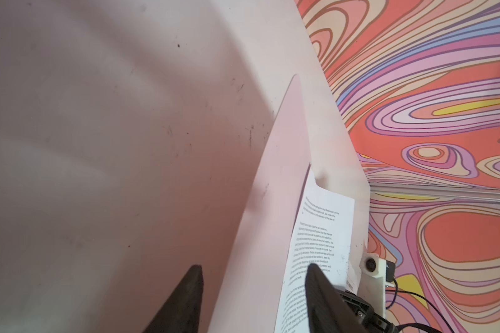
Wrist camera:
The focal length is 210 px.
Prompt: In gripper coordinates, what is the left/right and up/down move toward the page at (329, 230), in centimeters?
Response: 12.6 centimeters right, 15.3 centimeters down

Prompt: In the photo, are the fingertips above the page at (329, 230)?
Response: no

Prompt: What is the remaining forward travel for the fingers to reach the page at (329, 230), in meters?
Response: 0.186 meters

